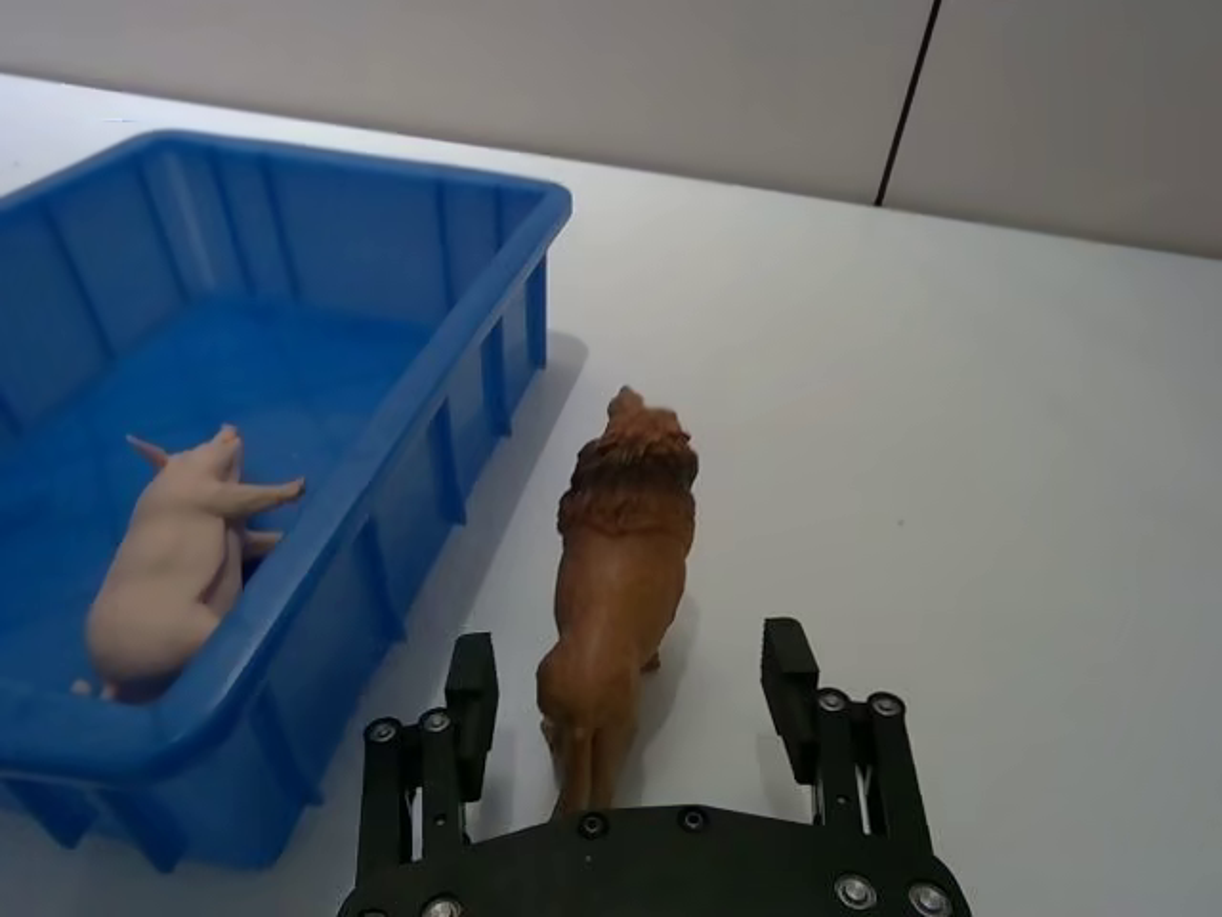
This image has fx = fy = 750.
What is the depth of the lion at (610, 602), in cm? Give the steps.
True span ≈ 2.8 cm
Edge pixels: (556, 595), (676, 611)
Span in the image = √((676 − 556)² + (611 − 595)²) = 121 px
Depth = focal length × true span ÷ span in the image = 750 × 2.8 ÷ 121 = 17.4 cm
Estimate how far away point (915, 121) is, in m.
0.435
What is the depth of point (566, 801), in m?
0.156
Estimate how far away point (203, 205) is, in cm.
31.1
